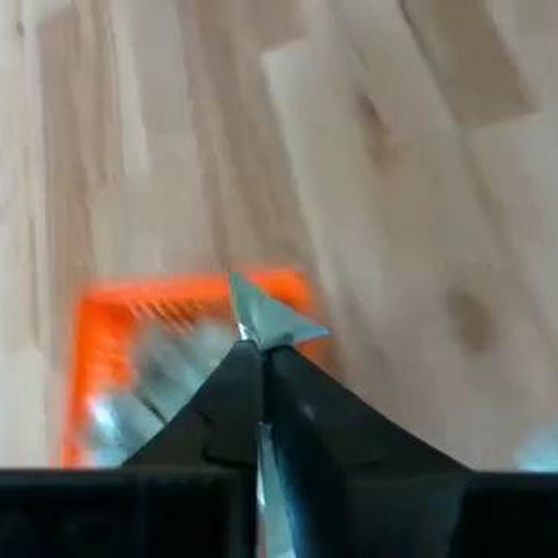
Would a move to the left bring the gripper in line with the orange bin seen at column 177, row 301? yes
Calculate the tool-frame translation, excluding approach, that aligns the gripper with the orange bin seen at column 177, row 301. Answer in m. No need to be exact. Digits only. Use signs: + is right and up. -0.03, -0.04
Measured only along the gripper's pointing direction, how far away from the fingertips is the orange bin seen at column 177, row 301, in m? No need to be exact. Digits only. 0.13
